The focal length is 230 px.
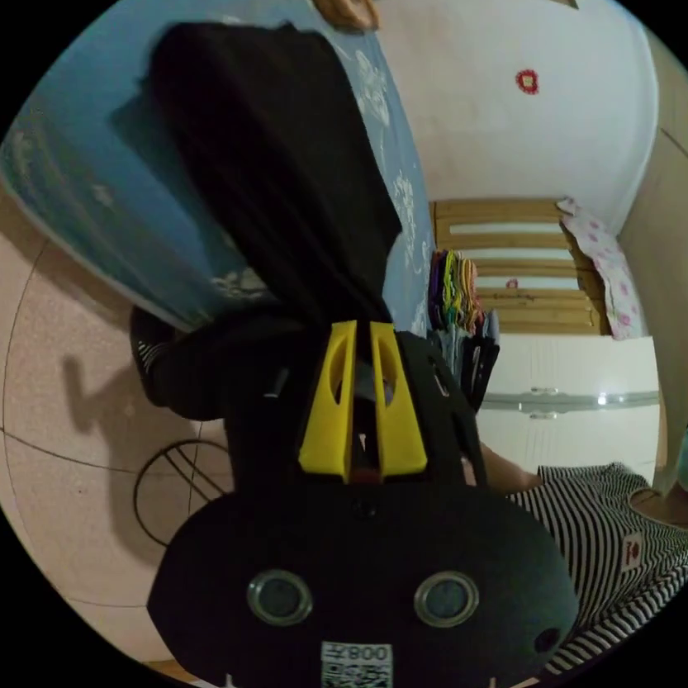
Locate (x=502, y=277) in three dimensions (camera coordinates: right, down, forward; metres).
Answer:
(1.585, -0.666, 1.920)

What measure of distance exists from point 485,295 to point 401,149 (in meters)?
1.793

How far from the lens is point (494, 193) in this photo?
211.3cm

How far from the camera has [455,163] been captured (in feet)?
6.427

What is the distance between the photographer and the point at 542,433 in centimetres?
133.2

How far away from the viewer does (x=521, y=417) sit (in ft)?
4.794

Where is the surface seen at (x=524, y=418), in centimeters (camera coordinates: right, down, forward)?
(142.4, 61.8, 145.0)

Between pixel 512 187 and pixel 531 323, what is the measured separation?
5.747ft

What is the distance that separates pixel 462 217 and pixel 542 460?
271.4 centimetres

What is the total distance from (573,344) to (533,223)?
1514 mm

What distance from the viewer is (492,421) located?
1.570 m

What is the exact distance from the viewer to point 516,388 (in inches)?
61.27

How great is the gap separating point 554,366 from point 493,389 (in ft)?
1.991

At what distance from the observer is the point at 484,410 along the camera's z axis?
5.331 feet

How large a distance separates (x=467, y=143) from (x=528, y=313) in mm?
1918

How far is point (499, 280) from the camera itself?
1925 mm

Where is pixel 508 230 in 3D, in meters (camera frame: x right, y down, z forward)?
(1.851, -1.283, 2.014)

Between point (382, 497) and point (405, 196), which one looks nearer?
point (382, 497)

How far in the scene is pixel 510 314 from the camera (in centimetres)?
178.3
